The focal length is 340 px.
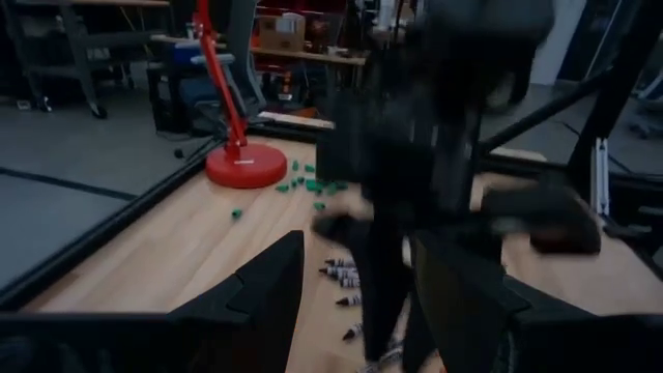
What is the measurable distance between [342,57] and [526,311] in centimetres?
279.7

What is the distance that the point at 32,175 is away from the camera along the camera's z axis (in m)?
2.135

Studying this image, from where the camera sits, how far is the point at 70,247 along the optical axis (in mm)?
387

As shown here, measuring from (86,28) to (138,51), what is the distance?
0.490m

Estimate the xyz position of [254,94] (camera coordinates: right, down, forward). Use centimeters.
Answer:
(-53.9, -64.5, 228.1)

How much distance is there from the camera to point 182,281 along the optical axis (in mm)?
382

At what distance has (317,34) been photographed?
274.5cm

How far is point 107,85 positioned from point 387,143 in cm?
461.6

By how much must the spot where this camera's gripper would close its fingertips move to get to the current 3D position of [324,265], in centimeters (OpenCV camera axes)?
(-2.1, 7.7, 31.6)

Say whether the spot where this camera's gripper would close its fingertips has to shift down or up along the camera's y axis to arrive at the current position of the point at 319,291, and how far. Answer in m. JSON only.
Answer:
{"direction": "down", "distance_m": 0.099}

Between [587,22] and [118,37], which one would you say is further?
[587,22]

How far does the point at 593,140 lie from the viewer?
65.6 cm

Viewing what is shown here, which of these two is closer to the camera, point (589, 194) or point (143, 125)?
point (589, 194)

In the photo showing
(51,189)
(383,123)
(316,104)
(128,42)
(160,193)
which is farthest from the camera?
(128,42)

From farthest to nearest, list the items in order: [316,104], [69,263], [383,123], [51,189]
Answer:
[316,104]
[51,189]
[69,263]
[383,123]

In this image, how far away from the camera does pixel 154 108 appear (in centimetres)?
287.4

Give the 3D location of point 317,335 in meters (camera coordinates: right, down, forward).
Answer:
(-0.016, 0.146, 0.335)

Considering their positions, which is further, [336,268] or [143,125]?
[143,125]

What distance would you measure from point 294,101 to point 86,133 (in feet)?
5.963

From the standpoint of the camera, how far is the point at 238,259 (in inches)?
16.60

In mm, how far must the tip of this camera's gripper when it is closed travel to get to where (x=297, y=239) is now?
25

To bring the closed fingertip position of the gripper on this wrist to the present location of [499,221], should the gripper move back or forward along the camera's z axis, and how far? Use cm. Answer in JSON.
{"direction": "forward", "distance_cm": 5.5}

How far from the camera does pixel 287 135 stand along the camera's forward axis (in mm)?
791

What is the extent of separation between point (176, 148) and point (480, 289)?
294.8 cm

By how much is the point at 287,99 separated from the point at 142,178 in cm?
114.3

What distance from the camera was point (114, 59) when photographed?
11.135 ft

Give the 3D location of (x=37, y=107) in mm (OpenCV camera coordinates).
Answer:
(-2775, -773, 3115)
